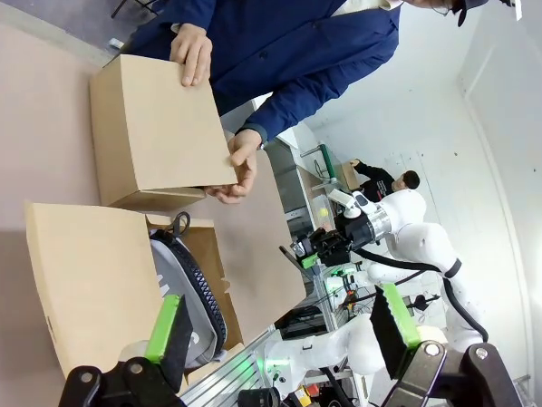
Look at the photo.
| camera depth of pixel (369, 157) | 345.7cm |
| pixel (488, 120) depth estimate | 289.8cm |
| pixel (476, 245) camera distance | 288.9cm |
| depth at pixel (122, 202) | 46.0cm |
